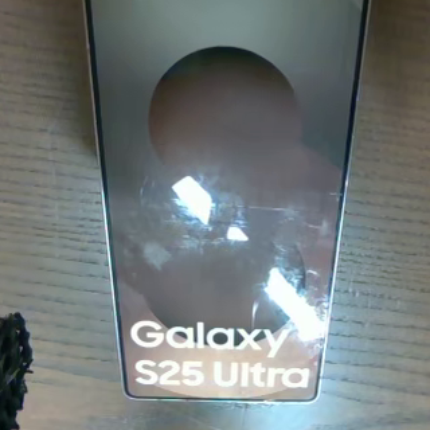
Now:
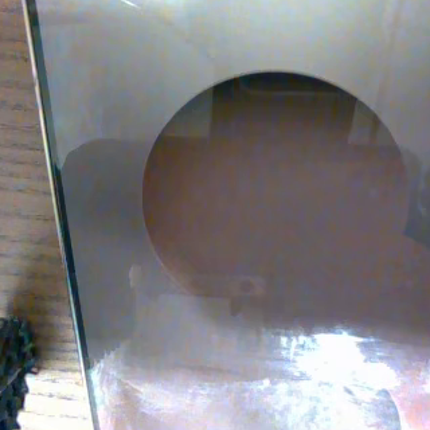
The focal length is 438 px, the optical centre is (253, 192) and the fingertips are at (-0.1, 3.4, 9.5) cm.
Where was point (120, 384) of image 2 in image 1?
[131, 243]
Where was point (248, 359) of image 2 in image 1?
[210, 226]
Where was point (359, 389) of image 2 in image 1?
[278, 244]
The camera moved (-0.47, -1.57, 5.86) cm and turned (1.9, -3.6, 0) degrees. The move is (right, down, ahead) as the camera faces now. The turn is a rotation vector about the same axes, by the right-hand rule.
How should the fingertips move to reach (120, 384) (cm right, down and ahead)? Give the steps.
Same point in image 1: (131, 243)
Lens distortion: small
Without the rotation = (131, 243) rotated by (-1.9, 3.6, 0) degrees = (160, 257)
Disparity in y = 257 - 384 = -127 px
Pixels from centre = 257 - 192 = 65 px
Depth = (focal length * move down - pixels from centre * move ahead) / disparity = (438 * (-1.57) - 65 * 5.86) / (-127) = (-687.66 - 380.9) / (-127) = -1068.56 / (-127) = 8.4 cm
Right of the camera = (x - centre x) * depth / focal length = (120 - 253) * 8.4 / 438 = -2.6 cm
Down from the camera = (y - centre y) * depth / focal length = (384 - 192) * 8.4 / 438 = 3.7 cm
Offset = (right, down, depth) - fingertips = (-2.6, 3.7, 8.4) - (-0.1, 3.4, 9.5) = (-2.5, 0.3, -1.1) cm
Would closing now pinch that exact spot? maybe
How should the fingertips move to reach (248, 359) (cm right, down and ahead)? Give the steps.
Same point in image 1: (210, 226)
Lens distortion: small
Without the rotation = (210, 226) rotated by (-1.9, 3.6, 0) degrees = (238, 240)
Disparity in y = 240 - 359 = -119 px
Pixels from centre = 240 - 192 = 48 px
Depth = (focal length * move down - pixels from centre * move ahead) / disparity = (438 * (-1.57) - 48 * 5.86) / (-119) = (-687.66 - 281.28) / (-119) = -968.94 / (-119) = 8.1 cm
Right of the camera = (x - centre x) * depth / focal length = (248 - 253) * 8.1 / 438 = -0.1 cm
Down from the camera = (y - centre y) * depth / focal length = (359 - 192) * 8.1 / 438 = 3.1 cm
Offset = (right, down, depth) - fingertips = (-0.1, 3.1, 8.1) - (-0.1, 3.4, 9.5) = (0.0, -0.3, -1.4) cm
Would closing now pinch that exact spot? yes
